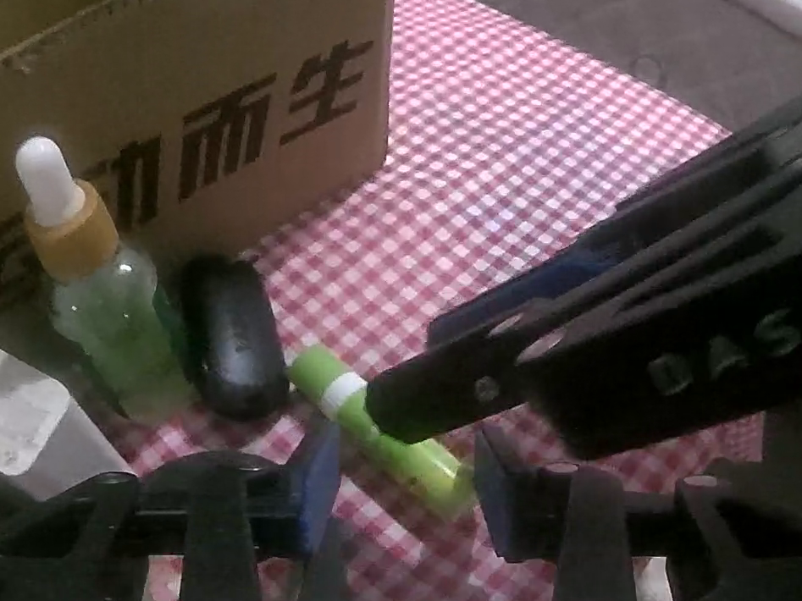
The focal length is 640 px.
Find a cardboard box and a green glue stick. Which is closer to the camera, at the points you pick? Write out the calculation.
Cardboard box: pixel (192, 20), depth ~ 15.0 cm
Green glue stick: pixel (323, 380), depth ~ 18.5 cm
Comparison: 15.0 < 18.5
Answer: cardboard box
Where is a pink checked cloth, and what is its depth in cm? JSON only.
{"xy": [517, 139], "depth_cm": 27.9}
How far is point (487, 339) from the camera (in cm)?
12.2
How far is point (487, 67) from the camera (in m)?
0.318
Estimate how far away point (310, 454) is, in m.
0.125
